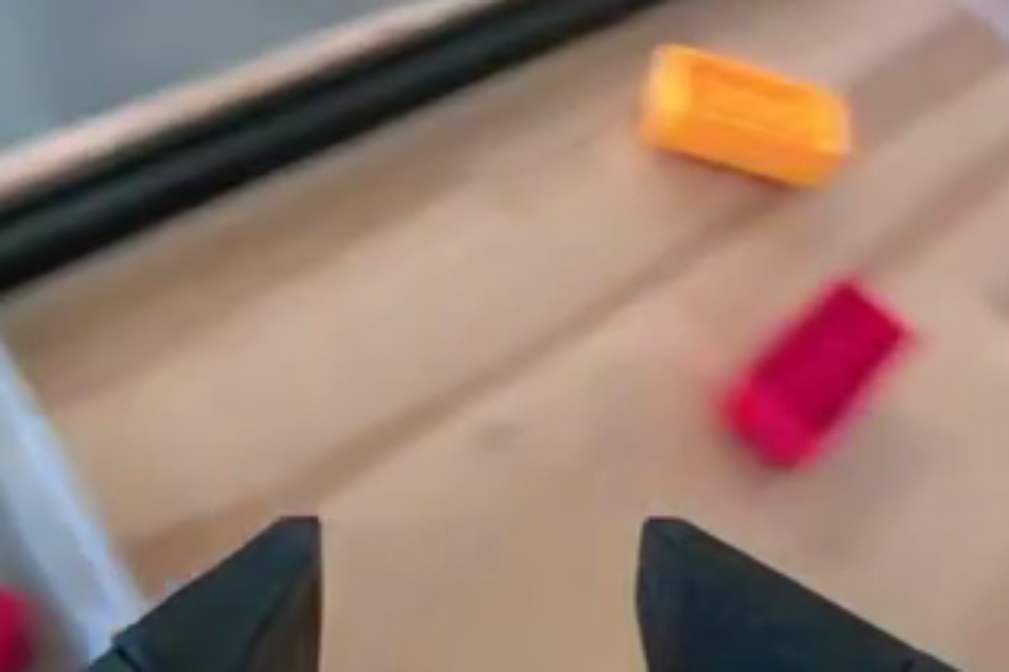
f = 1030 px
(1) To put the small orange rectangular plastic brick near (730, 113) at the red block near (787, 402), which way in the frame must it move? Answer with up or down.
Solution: Down.
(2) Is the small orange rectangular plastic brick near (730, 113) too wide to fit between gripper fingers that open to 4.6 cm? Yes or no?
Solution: No.
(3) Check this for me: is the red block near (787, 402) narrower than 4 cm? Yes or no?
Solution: Yes.
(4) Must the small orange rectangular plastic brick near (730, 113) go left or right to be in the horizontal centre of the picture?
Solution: Left.
